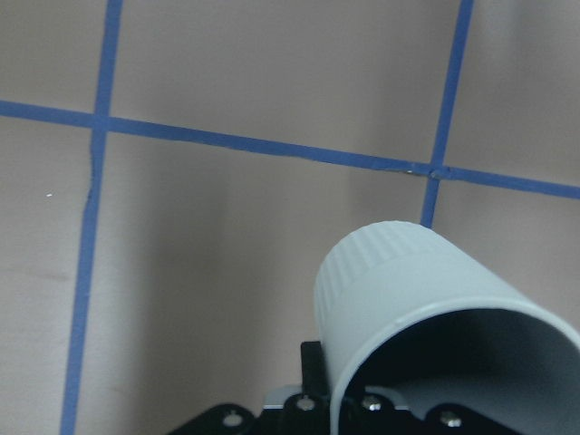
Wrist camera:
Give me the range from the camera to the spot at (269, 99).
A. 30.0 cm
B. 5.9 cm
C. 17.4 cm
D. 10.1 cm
A

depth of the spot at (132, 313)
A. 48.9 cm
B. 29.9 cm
B

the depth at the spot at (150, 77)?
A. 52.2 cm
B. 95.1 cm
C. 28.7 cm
C

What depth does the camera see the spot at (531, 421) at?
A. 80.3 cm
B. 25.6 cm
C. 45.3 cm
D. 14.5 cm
D

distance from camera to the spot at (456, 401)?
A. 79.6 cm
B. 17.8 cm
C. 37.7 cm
B

